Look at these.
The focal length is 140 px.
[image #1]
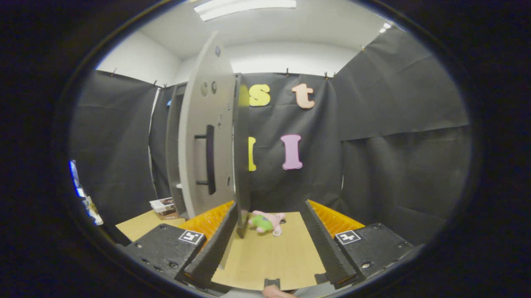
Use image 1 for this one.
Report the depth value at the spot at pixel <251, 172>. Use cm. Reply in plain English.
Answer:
Somewhere near 105.1 cm.
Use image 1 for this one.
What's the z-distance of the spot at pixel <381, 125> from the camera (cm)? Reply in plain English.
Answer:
Its depth is about 56.4 cm.
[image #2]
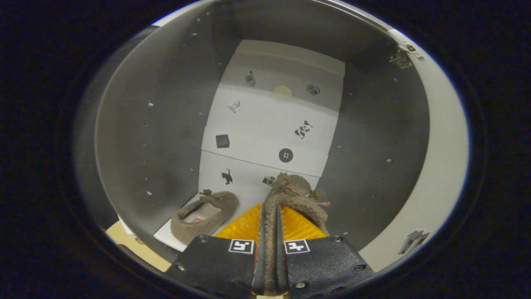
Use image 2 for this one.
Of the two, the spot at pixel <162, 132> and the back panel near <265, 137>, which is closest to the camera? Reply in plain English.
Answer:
Looks like the spot at pixel <162, 132>.
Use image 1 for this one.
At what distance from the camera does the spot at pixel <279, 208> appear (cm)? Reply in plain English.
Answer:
104.4 cm or so.
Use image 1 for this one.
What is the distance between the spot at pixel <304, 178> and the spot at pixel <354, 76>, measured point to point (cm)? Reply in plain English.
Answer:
The distance is about 101.6 cm.
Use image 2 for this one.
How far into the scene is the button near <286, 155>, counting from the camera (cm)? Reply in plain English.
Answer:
Estimated at 34.7 cm.
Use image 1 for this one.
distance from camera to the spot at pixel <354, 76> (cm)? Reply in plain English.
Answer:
The depth is 71.8 cm.
